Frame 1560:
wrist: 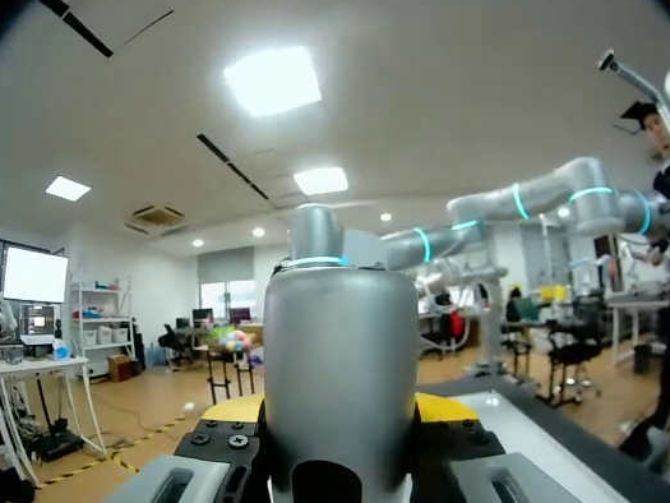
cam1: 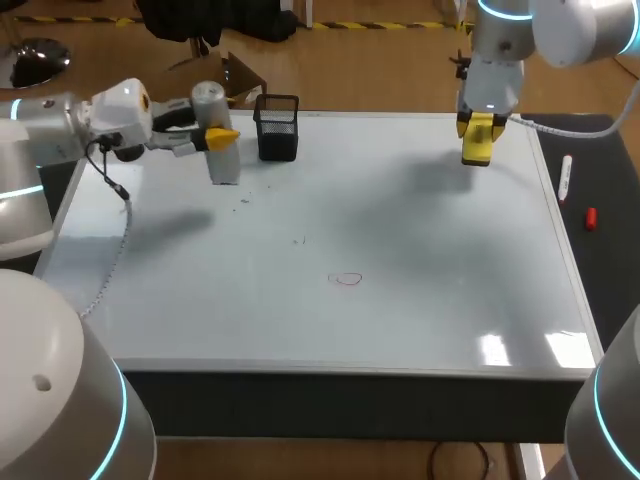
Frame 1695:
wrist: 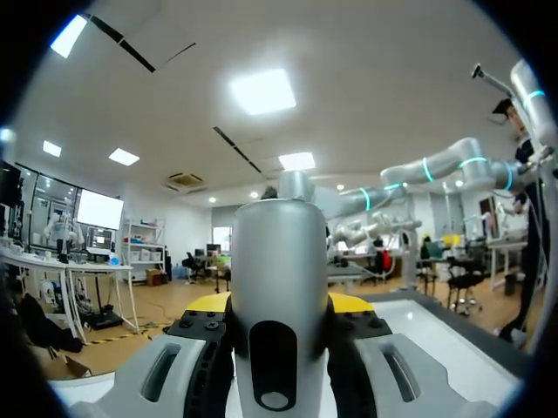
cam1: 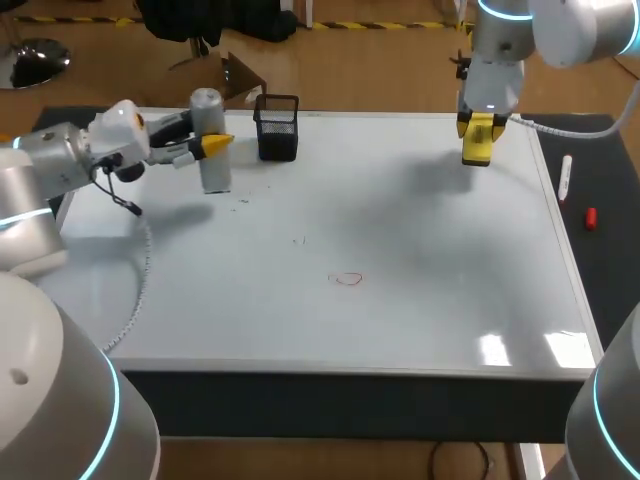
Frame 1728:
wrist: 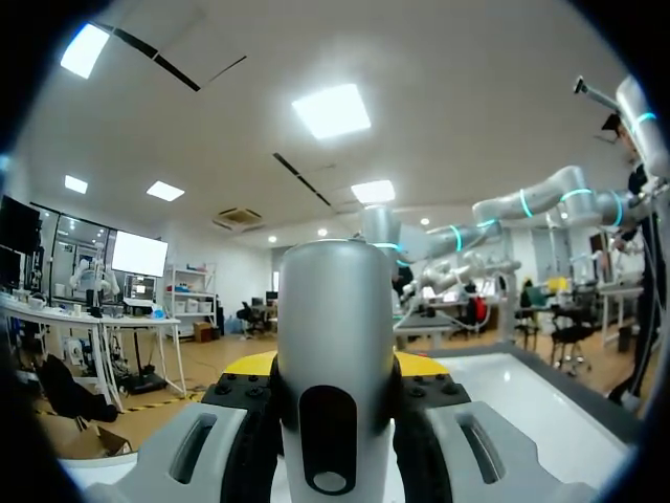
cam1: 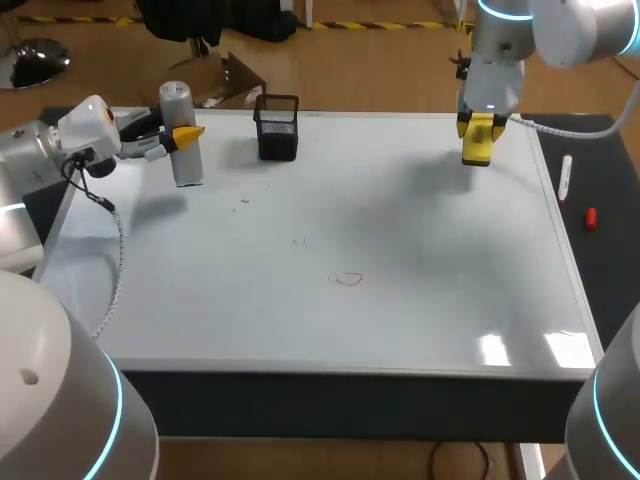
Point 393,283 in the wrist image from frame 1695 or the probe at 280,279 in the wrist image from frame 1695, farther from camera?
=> point 393,283 in the wrist image from frame 1695
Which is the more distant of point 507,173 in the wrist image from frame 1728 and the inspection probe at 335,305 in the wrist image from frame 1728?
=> point 507,173 in the wrist image from frame 1728
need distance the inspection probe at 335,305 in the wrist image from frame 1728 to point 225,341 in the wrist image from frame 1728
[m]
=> 4.73 m
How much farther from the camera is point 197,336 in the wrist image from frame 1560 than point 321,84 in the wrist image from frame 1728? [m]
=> 2.75 m
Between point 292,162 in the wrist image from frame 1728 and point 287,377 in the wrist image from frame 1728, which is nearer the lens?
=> point 287,377 in the wrist image from frame 1728
